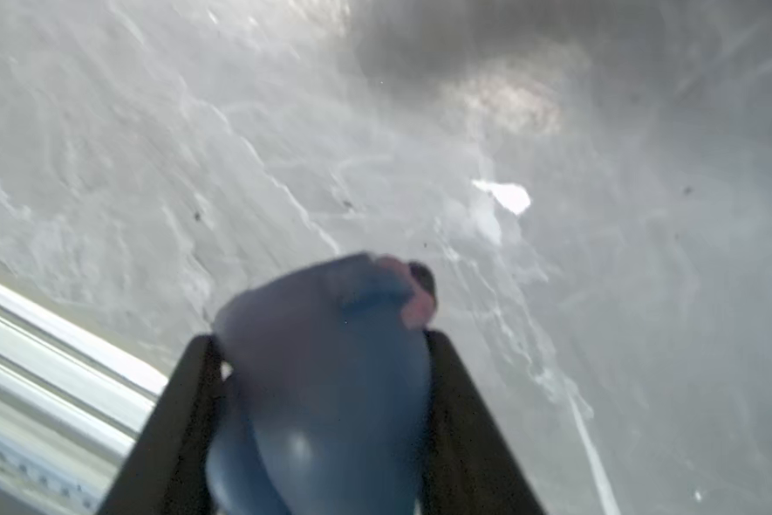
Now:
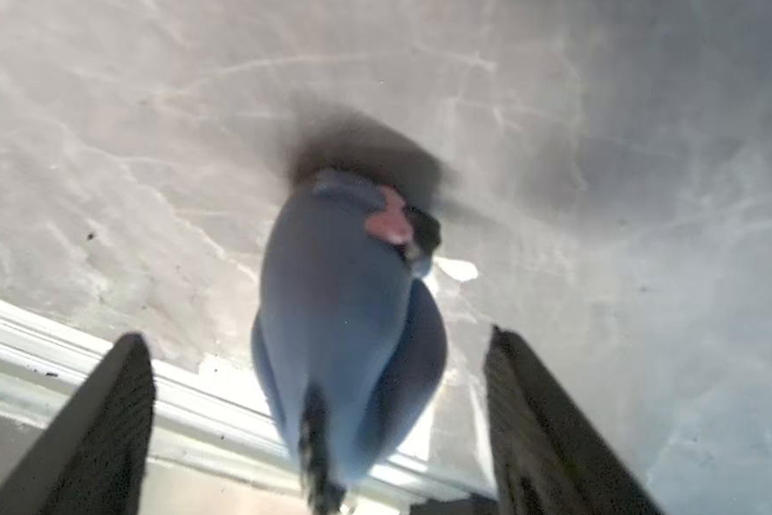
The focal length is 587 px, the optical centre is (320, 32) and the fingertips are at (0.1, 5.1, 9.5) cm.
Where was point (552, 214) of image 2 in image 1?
[571, 100]
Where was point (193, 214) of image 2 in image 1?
[278, 167]
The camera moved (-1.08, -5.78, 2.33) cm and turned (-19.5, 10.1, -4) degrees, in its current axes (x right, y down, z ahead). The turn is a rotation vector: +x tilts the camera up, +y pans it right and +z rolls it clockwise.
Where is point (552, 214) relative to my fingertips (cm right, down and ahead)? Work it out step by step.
In image 1: (571, 100)
Lens distortion: small
Without the rotation = (571, 100) rotated by (19.5, -10.1, 4) degrees = (460, -88)
Shift in y = -88 − 214 = -302 px
Pixels from centre = -88 − 32 = -120 px
Depth = (focal length × move down − pixels from centre × move ahead) / shift = (587 × (-5.78) − (-120) × 2.33) / (-302) = (-3392.86 − (-279.6)) / (-302) = -3113.26 / (-302) = 10.3 cm
Right of the camera ≈ 4.1 cm
Down from the camera ≈ 3.0 cm
From the fingertips = (right, down, depth) − fingertips = (4.1, 3.0, 10.3) − (0.1, 5.1, 9.5) = (4.0, -2.1, 0.8) cm
Between the fingers? no
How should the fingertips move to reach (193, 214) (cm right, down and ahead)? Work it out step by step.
In image 1: (278, 167)
Lens distortion: small
Without the rotation = (278, 167) rotated by (19.5, -10.1, 4) degrees = (170, -42)
Shift in y = -42 − 214 = -256 px
Pixels from centre = -42 − 32 = -74 px
Depth = (focal length × move down − pixels from centre × move ahead) / shift = (587 × (-5.78) − (-74) × 2.33) / (-256) = (-3392.86 − (-172.42)) / (-256) = -3220.44 / (-256) = 12.6 cm
Right of the camera ≈ -2.7 cm
Down from the camera ≈ 3.6 cm
From the fingertips = (right, down, depth) − fingertips = (-2.7, 3.6, 12.6) − (0.1, 5.1, 9.5) = (-2.8, -1.5, 3.1) cm
Between the fingers? no
